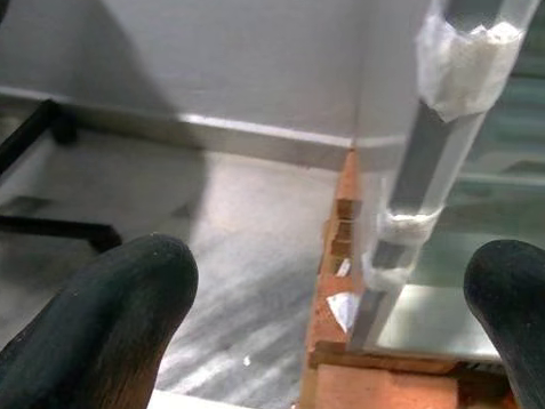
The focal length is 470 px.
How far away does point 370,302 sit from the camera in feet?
1.313

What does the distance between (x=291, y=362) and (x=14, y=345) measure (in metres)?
0.745

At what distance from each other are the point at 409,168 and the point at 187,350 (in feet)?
2.120

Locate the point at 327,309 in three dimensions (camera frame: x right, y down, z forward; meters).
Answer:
(0.073, 0.139, 0.609)

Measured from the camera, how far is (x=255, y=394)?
0.738 metres

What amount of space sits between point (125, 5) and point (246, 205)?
0.395 meters

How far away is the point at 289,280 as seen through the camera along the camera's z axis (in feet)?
2.751

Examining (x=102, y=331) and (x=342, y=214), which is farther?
(x=342, y=214)

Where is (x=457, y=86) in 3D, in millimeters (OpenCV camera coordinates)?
(73, -47, 183)

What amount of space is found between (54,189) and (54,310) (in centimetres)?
97.8

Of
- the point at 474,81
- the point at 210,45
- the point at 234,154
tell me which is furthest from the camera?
the point at 234,154

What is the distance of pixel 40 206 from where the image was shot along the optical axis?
0.938 meters

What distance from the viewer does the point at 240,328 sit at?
798mm

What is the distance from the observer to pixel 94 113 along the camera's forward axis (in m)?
0.979

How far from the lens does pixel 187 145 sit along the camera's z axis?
39.15 inches

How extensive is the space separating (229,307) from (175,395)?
167 millimetres

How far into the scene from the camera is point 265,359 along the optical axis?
2.520 ft

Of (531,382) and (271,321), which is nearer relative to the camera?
(531,382)

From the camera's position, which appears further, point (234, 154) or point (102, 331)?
point (234, 154)

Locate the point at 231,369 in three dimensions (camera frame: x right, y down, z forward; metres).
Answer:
(-0.068, 0.274, 0.763)

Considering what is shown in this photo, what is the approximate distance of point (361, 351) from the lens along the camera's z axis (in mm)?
546

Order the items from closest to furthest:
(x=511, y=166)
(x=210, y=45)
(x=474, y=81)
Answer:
(x=474, y=81) < (x=511, y=166) < (x=210, y=45)

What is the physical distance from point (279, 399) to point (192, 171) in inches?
18.81
